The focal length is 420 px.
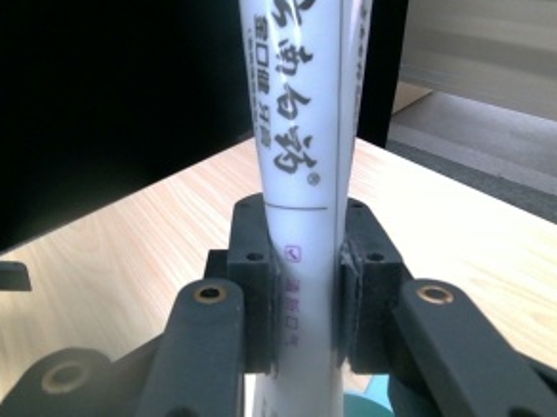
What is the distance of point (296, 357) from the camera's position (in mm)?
88

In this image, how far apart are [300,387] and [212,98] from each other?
81.9 cm

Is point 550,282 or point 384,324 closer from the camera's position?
point 384,324

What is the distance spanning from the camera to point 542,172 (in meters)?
1.576

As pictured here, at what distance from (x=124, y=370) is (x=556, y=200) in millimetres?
1825

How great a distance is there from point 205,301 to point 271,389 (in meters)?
0.037

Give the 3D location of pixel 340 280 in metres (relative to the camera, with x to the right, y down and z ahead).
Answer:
(0.013, 0.015, 0.086)

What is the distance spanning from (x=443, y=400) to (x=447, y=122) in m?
2.049

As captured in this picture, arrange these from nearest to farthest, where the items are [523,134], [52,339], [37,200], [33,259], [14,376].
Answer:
1. [14,376]
2. [52,339]
3. [33,259]
4. [37,200]
5. [523,134]

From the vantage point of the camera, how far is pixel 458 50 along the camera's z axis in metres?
1.462

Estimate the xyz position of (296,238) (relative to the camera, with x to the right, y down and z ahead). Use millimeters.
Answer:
(3, 6, 80)

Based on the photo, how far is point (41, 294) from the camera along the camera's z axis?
0.389 m

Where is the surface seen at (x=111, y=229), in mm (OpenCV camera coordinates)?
(-187, 23, 457)

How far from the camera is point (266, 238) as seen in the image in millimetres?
85

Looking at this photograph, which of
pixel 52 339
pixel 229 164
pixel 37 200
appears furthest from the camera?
pixel 37 200

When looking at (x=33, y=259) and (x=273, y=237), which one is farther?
(x=33, y=259)

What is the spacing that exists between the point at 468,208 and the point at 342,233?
382 mm

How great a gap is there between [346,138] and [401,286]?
2.9 centimetres

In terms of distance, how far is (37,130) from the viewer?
2.190ft

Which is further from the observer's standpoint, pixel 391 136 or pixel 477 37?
pixel 391 136

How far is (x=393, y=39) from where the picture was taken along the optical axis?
114.9cm

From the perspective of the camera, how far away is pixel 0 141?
64.1 cm

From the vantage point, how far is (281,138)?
70 mm
